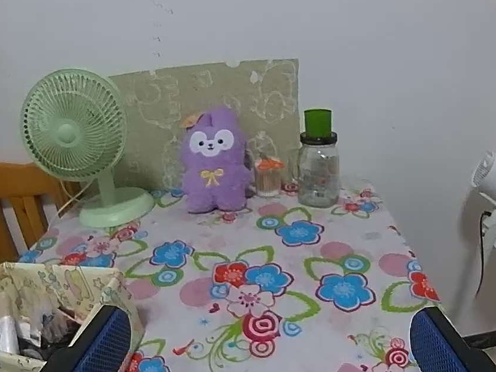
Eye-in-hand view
For a vector drawn from the green fan located at column 73, row 123 to the green lid located at column 316, row 117 in image coordinates, does its horizontal component point right or left?
Answer: right
If this image were rotated a full 360 degrees, on which side of the green fan located at column 73, row 123 would the green lid located at column 316, row 117 be, right or left?
Answer: right
With y measured upward from the image's bottom edge, is the y of the purple plush toy located at column 218, row 179 greater than the y of the green lid located at column 316, row 117?
Answer: no
